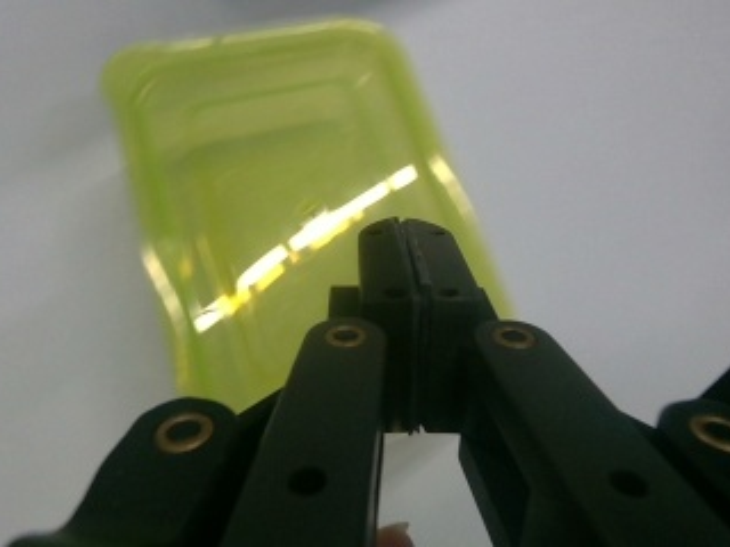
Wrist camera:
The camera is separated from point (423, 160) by 23.8 centimetres.
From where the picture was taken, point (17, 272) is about 19.4 centimetres away.
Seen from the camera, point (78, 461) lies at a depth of 17.8 centimetres.
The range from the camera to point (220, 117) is 22.5 centimetres.
